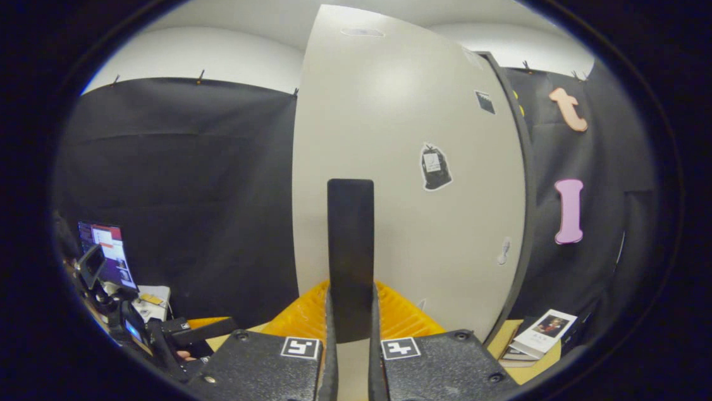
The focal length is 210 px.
**Depth to the point at (445, 155), please. Answer in a sentence.**
That's 19.0 centimetres.

**Depth to the point at (370, 244), please. Answer in a sentence.**
That's 12.9 centimetres.

**Depth to the point at (337, 312), please. Answer in a sentence.**
That's 12.8 centimetres.

**Depth to the point at (215, 135), please. Answer in a sentence.**
That's 45.8 centimetres.

**Depth to the point at (368, 97), please. Answer in a sentence.**
That's 19.0 centimetres.

**Depth to the point at (391, 150), please. Answer in a sentence.**
That's 18.9 centimetres.

